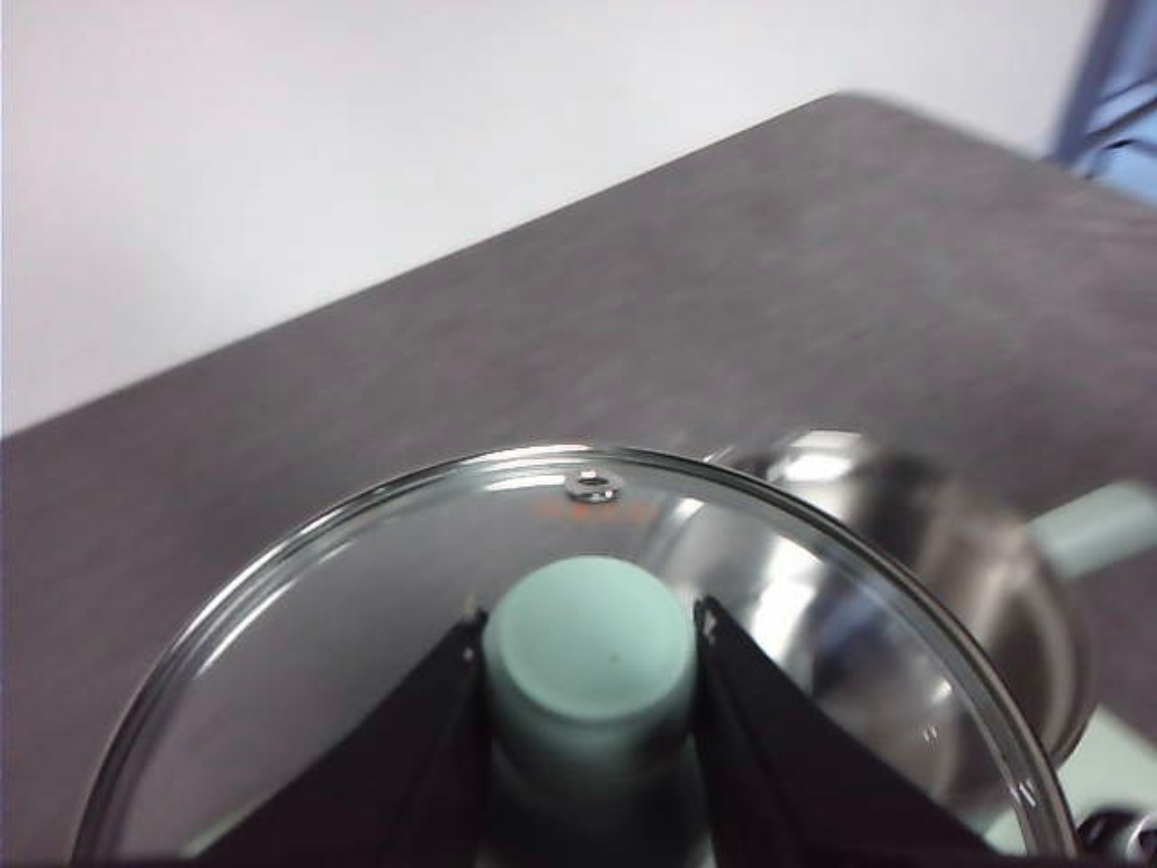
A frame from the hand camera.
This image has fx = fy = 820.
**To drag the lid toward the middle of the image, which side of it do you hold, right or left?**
right

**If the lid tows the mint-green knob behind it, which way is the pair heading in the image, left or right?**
left

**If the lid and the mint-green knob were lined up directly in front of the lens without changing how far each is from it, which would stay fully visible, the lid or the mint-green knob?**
the mint-green knob

